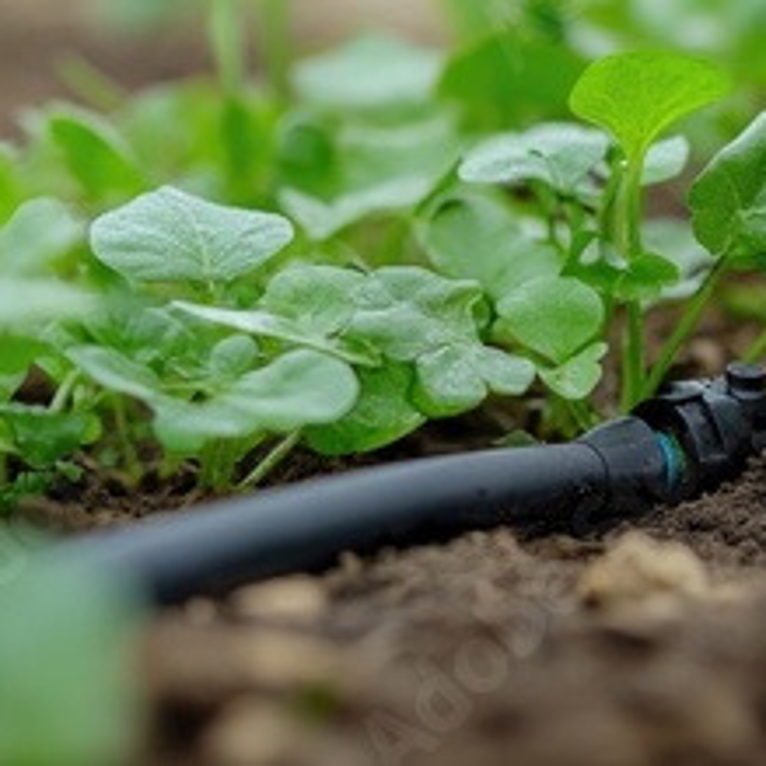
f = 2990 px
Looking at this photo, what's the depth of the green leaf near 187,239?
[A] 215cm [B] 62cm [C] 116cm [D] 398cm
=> B
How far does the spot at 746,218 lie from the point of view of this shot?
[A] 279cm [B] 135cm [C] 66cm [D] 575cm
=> C
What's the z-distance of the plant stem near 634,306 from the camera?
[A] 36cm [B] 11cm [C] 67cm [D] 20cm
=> C
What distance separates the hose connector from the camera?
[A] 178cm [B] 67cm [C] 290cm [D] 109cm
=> B
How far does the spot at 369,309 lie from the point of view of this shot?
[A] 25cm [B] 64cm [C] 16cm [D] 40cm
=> B
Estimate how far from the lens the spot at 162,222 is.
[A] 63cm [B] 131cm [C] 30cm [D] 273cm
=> A
